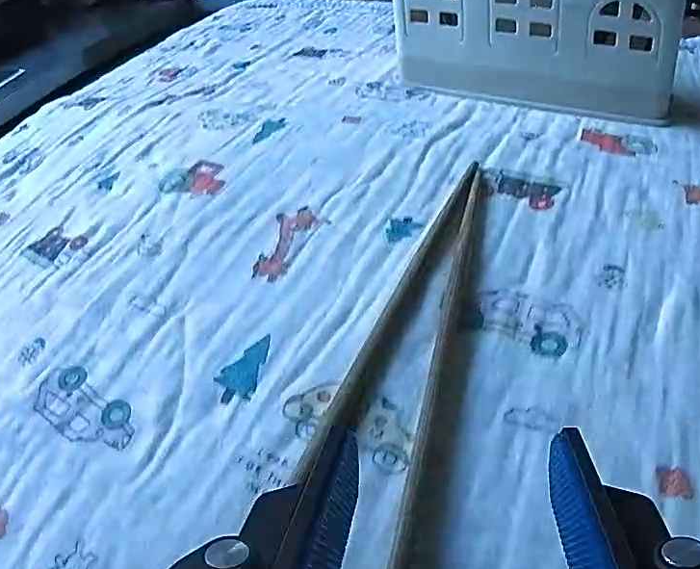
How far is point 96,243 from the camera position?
0.957ft

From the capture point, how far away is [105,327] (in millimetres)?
240

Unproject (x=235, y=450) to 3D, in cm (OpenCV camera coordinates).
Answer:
(-3.8, 5.3, 18.6)

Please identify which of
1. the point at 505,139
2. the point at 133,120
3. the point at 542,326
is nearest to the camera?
the point at 542,326

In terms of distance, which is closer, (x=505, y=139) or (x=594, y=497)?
(x=594, y=497)

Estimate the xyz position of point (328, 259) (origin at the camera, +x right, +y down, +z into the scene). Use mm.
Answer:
(-9, -11, 254)

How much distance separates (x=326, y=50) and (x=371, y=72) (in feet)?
0.250

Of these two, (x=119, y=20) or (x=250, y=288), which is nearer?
(x=250, y=288)

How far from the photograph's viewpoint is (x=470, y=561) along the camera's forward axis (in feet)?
0.479

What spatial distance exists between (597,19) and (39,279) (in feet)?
1.105

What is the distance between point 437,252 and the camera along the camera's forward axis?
0.808ft

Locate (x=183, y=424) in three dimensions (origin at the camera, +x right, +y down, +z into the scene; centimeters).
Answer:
(-5.9, 4.7, 19.7)

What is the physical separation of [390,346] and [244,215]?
0.119 metres

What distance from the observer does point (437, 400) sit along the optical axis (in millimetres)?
189

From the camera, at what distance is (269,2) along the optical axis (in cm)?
64.0

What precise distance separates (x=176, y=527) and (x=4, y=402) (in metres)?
0.105

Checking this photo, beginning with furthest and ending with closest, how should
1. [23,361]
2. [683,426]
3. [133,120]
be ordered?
[133,120] > [23,361] > [683,426]

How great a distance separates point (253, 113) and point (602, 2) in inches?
9.08

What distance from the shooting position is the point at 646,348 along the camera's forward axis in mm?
192

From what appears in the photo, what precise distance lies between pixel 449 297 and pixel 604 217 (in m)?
0.092

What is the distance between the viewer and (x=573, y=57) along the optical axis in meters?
0.322

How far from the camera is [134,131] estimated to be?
1.295ft
